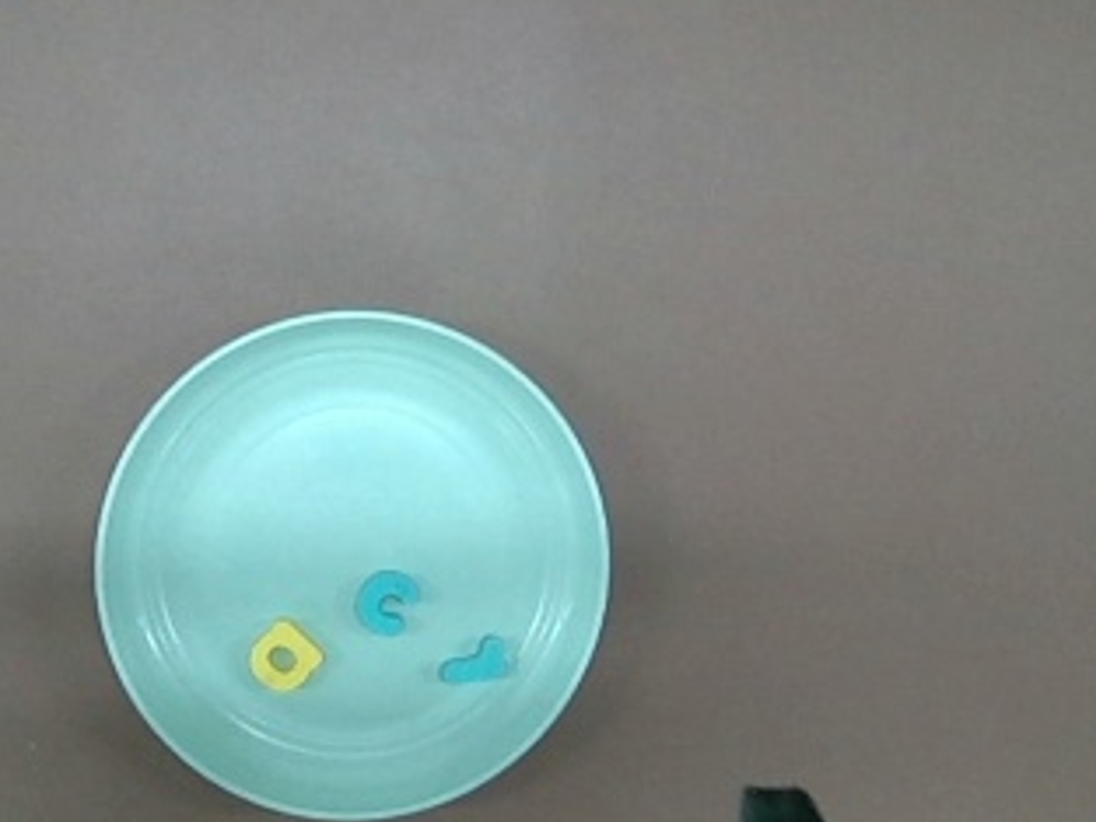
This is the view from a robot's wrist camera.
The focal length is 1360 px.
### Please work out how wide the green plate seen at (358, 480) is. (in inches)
about 7.8 in

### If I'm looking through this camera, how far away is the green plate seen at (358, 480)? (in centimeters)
about 54.5 cm

